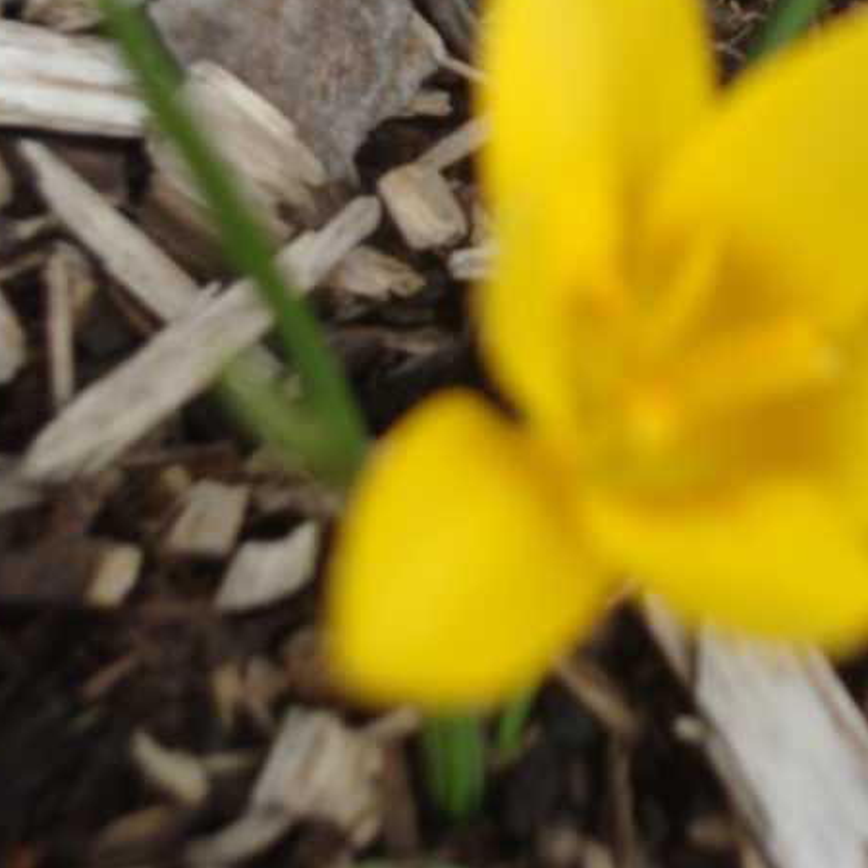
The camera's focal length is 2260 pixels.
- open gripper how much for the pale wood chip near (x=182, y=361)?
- 5 mm
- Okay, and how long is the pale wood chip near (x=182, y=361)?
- 33 mm
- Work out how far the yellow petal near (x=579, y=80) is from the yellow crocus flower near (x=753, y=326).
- 20 mm
